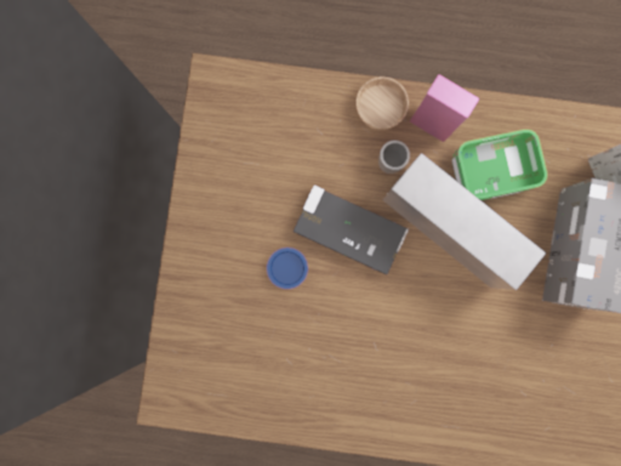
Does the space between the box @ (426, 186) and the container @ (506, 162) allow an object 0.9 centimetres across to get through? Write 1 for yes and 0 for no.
1

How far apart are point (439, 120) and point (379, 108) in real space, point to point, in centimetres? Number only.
10.0

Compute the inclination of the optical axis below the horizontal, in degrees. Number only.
86

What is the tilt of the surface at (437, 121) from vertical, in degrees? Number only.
0

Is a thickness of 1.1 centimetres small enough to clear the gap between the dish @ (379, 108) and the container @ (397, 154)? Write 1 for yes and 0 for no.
1

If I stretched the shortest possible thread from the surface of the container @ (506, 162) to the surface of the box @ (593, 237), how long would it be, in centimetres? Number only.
3.4

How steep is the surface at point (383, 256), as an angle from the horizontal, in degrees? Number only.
0

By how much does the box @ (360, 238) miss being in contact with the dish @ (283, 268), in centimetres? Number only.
2.0

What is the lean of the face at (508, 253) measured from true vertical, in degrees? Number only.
90

